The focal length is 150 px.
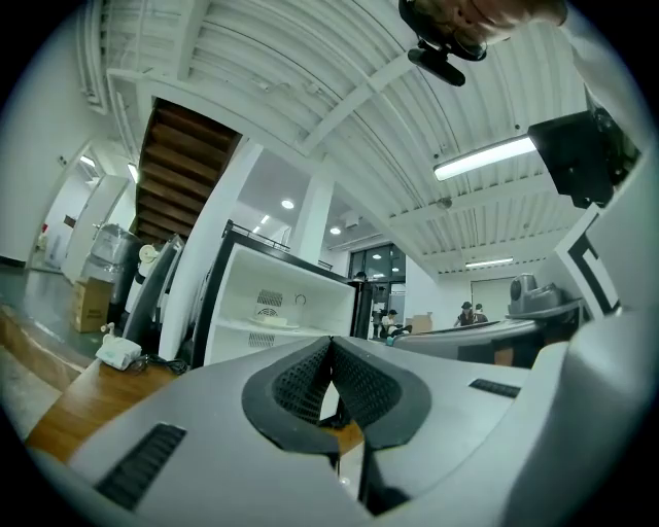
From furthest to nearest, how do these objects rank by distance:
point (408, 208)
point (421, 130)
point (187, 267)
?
point (408, 208) > point (421, 130) > point (187, 267)

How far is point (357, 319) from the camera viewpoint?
1.889 feet

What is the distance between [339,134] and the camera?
1809 millimetres

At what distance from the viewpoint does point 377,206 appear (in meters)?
3.006

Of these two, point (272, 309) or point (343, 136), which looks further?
point (343, 136)

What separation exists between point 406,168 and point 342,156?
102.9 centimetres

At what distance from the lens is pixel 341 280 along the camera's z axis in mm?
572

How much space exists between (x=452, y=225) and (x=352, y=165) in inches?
103.45

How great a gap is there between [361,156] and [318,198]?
102.2 cm

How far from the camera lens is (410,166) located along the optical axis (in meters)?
2.085

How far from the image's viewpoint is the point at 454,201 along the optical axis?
7.807ft

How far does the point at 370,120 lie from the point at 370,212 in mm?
1600

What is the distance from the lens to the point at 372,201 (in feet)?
9.482

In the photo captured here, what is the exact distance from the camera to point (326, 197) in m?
2.023

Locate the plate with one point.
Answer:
(271, 320)

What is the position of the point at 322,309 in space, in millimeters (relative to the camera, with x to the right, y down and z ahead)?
(-42, 209, 657)

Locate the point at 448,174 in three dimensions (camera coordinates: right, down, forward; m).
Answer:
(1.514, -1.136, 1.605)

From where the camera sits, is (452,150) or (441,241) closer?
(452,150)
